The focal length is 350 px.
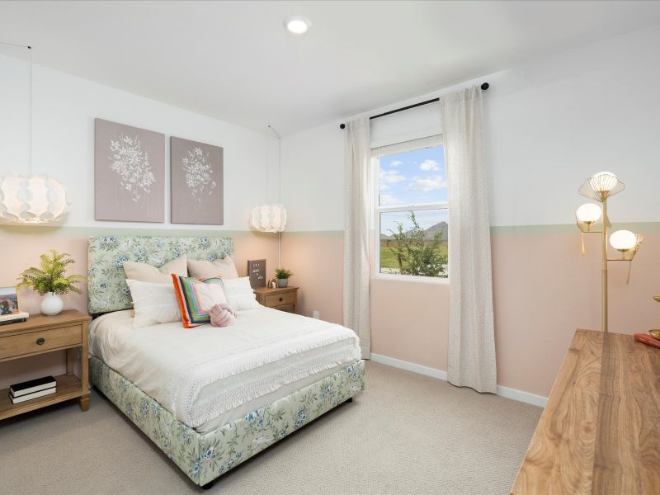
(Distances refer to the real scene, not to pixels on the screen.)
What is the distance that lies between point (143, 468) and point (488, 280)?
8.70 ft

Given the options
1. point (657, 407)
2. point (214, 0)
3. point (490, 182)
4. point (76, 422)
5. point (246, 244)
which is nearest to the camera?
point (657, 407)

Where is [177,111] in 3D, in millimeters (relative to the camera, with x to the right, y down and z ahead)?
(-1546, -1378, 3590)

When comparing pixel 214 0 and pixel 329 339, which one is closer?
pixel 214 0

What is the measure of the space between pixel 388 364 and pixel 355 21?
2945 mm

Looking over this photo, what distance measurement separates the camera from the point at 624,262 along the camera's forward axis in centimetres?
237

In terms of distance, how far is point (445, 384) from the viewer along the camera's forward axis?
308 centimetres

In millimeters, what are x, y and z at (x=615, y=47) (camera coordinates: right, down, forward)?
(1937, -1355, 2395)

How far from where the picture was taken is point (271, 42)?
2434 millimetres

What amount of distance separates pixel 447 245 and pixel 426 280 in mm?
382

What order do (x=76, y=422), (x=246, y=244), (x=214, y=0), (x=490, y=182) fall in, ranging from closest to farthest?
(x=214, y=0) → (x=76, y=422) → (x=490, y=182) → (x=246, y=244)

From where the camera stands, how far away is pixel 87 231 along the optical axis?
301 cm

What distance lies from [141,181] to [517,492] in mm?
3534

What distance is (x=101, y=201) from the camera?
3.05 metres

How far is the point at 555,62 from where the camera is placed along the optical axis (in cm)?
261

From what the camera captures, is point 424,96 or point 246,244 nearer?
point 424,96

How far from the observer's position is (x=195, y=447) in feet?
5.64

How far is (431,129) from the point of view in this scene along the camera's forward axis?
3.25 m

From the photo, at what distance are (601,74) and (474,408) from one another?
2541 mm

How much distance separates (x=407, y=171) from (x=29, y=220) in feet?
10.4

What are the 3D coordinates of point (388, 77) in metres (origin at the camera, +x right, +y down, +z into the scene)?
(0.49, -1.42, 2.95)

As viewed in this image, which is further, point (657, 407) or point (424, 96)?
point (424, 96)

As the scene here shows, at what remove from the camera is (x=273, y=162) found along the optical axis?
14.8 ft
